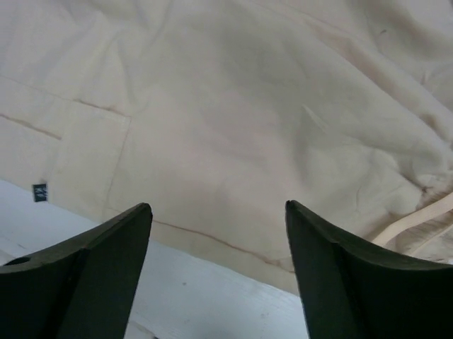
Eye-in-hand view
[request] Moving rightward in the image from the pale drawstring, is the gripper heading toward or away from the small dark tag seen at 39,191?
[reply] Away from.
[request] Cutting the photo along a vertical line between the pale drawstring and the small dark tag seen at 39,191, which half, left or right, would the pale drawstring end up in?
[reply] Right.
